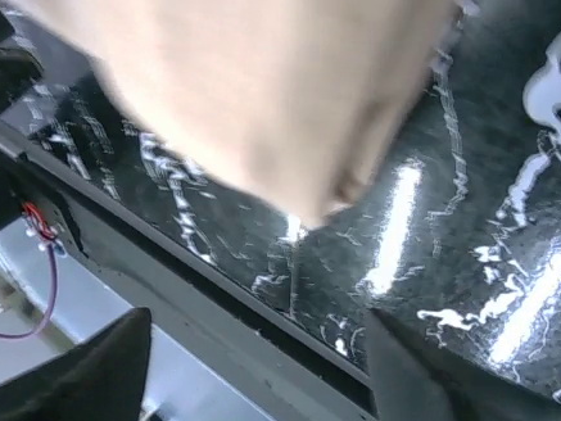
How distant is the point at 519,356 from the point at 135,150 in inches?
8.66

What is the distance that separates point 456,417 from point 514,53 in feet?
0.294

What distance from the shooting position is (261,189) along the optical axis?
0.169 m

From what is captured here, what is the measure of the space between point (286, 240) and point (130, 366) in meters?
0.131

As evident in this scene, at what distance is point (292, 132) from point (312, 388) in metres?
0.225

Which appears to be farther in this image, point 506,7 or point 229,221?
point 229,221

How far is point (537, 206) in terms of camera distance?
145 mm

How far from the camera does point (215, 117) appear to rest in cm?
16.3

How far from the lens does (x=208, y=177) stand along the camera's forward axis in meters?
0.254

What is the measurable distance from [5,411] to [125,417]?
0.046 meters

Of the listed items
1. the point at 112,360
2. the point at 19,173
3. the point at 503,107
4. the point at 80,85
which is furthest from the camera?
the point at 19,173

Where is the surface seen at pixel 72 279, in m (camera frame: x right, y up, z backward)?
(-0.253, -0.083, -0.598)

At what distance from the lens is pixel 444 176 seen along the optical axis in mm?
159

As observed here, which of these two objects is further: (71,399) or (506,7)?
(506,7)

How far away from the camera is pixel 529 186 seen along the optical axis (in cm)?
14.3

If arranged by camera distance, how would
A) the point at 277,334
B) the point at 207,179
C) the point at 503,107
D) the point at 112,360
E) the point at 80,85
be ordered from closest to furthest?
the point at 112,360
the point at 503,107
the point at 207,179
the point at 80,85
the point at 277,334

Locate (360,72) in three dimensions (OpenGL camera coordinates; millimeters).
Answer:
(18, 32, -121)

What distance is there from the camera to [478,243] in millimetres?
166

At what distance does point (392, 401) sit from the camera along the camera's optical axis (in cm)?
11.5

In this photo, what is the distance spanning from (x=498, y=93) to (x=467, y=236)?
52 millimetres

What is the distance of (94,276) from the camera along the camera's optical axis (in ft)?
1.684

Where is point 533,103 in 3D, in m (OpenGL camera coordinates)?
(0.063, 0.027, -0.129)
